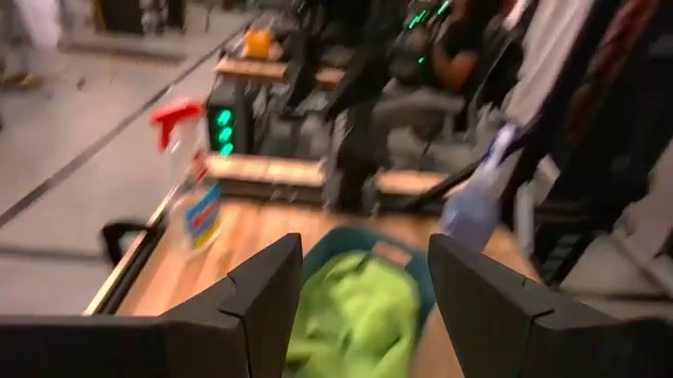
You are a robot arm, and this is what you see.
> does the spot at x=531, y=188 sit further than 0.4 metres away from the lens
yes
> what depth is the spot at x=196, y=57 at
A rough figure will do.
4.5 metres
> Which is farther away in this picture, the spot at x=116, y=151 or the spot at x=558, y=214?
the spot at x=116, y=151
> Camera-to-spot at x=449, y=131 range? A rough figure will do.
2.2 metres
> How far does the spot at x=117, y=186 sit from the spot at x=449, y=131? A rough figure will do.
2.1 metres
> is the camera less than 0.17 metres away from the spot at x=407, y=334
no
